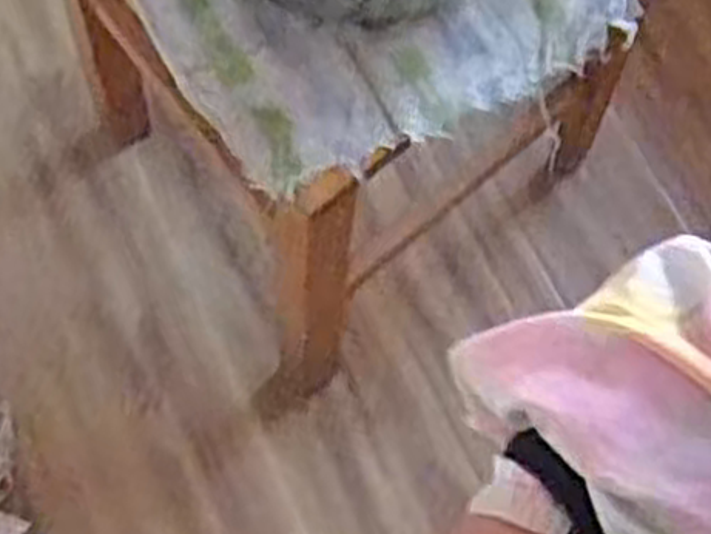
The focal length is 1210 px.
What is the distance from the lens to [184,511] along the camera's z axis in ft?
3.847

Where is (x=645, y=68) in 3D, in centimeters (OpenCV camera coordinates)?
(33.2, -22.7, 135.8)

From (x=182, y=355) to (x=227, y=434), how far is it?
0.100 metres

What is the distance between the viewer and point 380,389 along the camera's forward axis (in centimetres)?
124.0

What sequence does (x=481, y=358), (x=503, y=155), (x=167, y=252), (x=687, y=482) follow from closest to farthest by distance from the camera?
(x=687, y=482) < (x=481, y=358) < (x=503, y=155) < (x=167, y=252)

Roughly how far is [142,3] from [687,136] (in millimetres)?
788

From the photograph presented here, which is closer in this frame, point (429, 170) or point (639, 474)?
point (639, 474)

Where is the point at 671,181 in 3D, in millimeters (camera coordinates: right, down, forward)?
(356, -96, 1338)

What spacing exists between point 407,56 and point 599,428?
595mm

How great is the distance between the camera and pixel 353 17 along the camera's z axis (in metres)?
0.843

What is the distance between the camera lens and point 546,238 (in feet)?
4.231

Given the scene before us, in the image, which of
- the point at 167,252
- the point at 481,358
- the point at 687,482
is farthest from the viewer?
the point at 167,252

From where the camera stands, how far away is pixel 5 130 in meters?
1.349

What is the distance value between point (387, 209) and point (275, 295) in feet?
0.520

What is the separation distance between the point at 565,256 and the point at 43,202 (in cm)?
56.3

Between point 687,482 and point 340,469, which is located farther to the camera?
point 340,469

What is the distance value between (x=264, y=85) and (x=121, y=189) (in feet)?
1.716

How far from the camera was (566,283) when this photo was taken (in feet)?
4.160

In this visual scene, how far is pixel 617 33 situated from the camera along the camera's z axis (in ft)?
2.979

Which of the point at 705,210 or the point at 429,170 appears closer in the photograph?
the point at 429,170

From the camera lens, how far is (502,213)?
4.241 feet

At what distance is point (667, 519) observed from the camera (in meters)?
0.277

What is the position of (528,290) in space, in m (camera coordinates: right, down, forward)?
(0.178, 0.025, 1.242)
